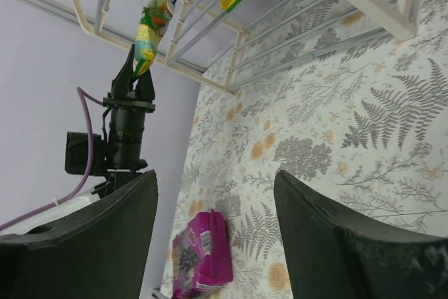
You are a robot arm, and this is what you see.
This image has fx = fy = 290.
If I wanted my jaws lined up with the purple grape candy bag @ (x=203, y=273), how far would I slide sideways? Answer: Around 2.4 cm to the left.
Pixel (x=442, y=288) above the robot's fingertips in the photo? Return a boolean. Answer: False.
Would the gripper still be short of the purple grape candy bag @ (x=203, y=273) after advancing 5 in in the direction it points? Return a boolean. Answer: False
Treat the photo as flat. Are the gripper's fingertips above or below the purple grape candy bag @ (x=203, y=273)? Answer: In the photo, the gripper's fingertips are above the purple grape candy bag @ (x=203, y=273).
